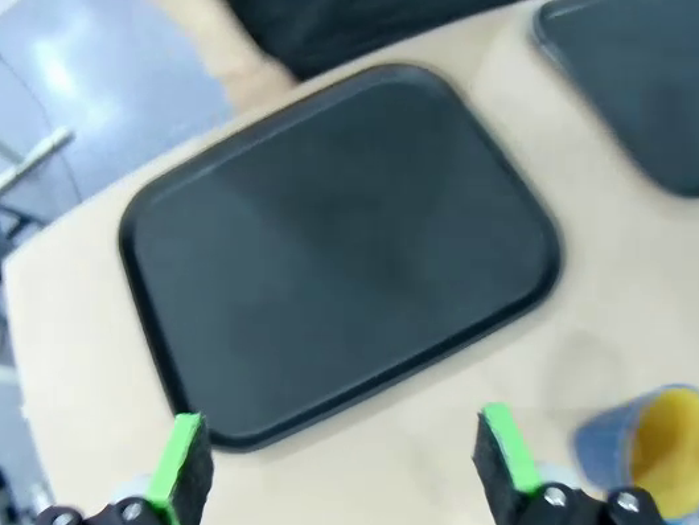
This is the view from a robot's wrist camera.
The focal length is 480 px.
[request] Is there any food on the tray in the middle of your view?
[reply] No, it's empty.
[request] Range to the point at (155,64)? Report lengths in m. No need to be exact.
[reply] The camera is separated from the point at (155,64) by 1.68 m.
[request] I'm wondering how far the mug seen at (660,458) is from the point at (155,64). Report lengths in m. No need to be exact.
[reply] Going straight from the point at (155,64) to the mug seen at (660,458) covers 1.95 m.
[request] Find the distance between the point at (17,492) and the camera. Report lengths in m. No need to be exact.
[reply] Looking through the camera, the point at (17,492) is about 1.21 m away.
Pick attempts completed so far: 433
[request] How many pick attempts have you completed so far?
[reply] 433 pick attempts.
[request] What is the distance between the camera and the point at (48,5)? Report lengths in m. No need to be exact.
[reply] Relative to the camera, the point at (48,5) sits at a depth of 2.02 m.
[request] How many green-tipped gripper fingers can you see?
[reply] Two.
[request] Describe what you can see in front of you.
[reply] A pale table holds a large dark tray in the middle, with part of another dark tray at the upper right and a blue cup with a yellow inside at the lower right. My green-tipped gripper fingers show along the bottom edge. Someone in dark clothing is partly visible at the top, and there is a bluish-grey floor beyond the table.
